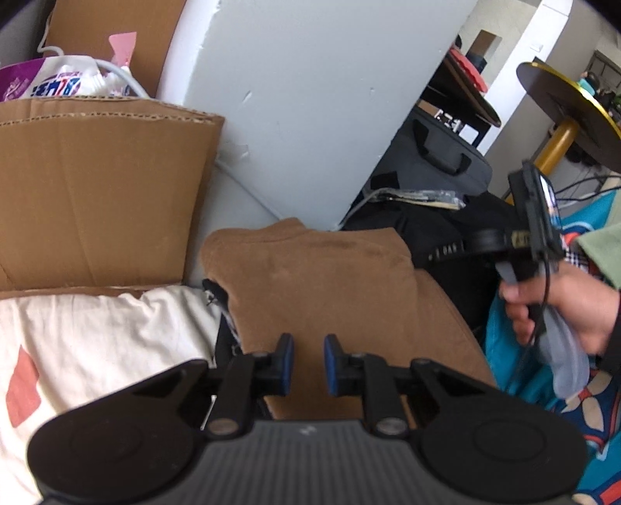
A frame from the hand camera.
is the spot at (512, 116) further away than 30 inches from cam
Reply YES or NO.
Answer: YES.
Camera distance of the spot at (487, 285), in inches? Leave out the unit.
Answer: 12.8
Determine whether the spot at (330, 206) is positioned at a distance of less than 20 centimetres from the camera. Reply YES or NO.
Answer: NO.
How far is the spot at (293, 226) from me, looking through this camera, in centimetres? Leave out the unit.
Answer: 27.7
